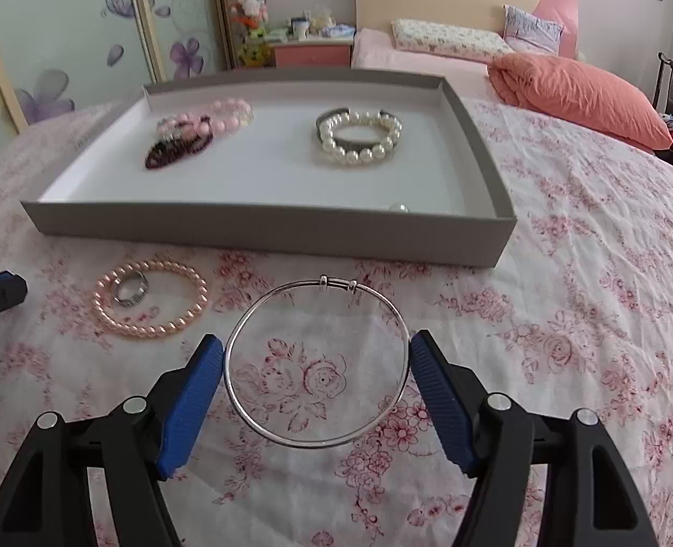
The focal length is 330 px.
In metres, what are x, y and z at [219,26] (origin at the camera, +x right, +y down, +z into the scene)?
(-0.733, -1.576, 1.567)

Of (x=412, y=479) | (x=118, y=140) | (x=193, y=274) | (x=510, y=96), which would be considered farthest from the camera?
(x=510, y=96)

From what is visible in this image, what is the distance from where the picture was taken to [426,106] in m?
0.268

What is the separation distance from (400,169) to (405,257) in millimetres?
81

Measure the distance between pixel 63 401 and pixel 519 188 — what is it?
30.7 centimetres

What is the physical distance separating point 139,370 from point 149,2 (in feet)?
5.370

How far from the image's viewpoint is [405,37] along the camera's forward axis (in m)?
1.287

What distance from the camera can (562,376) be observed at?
12.1 centimetres

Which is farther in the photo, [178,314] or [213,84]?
[213,84]

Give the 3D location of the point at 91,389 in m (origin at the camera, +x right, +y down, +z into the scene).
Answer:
(-0.114, 0.057, 0.116)

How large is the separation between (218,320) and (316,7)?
2.140m

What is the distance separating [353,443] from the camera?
11.1 centimetres

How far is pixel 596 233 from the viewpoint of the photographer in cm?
17.7

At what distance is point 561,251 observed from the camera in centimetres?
16.8

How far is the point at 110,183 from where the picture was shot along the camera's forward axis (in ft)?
0.699

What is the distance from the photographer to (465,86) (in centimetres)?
106.3

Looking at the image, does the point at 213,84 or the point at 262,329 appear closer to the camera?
the point at 262,329

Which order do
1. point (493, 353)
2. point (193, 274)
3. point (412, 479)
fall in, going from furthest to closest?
point (193, 274)
point (493, 353)
point (412, 479)

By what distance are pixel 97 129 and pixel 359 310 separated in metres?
0.288

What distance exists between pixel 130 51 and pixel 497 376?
1586 millimetres

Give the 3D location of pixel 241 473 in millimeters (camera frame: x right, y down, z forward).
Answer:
(-34, 75, 102)

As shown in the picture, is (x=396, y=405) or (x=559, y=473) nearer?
(x=559, y=473)

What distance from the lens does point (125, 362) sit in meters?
0.127
